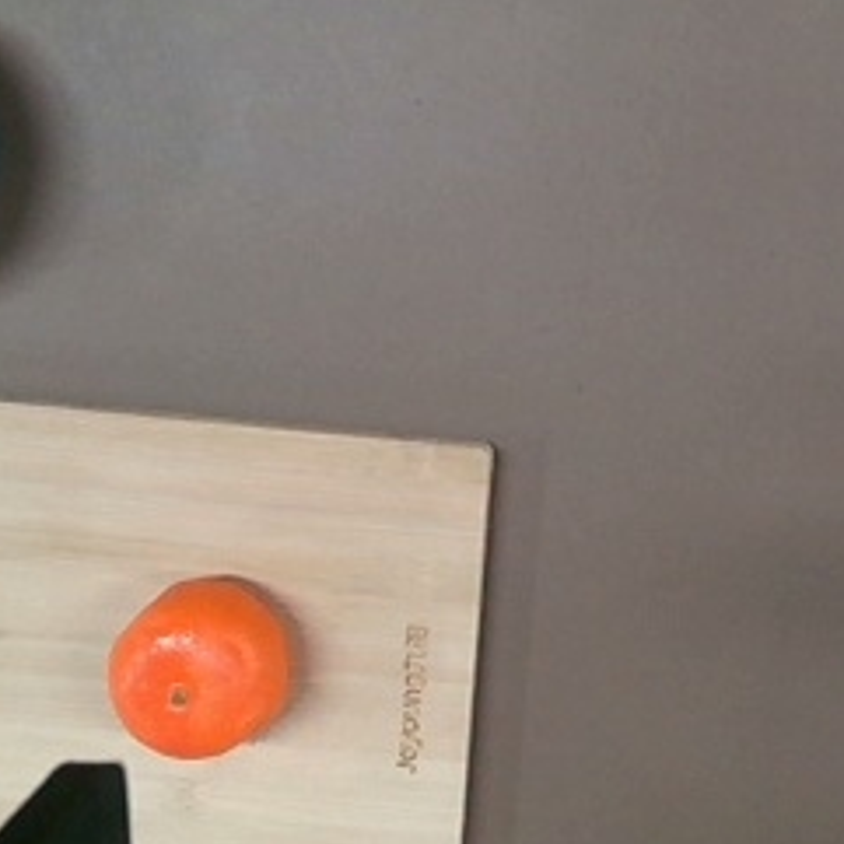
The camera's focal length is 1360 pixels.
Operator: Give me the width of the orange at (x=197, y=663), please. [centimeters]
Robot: 7.6 centimeters
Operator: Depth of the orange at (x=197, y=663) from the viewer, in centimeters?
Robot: 56.0 centimeters
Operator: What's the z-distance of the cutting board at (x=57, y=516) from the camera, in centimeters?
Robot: 61.3 centimeters
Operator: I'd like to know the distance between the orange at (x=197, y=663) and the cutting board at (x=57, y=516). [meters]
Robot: 0.109 meters
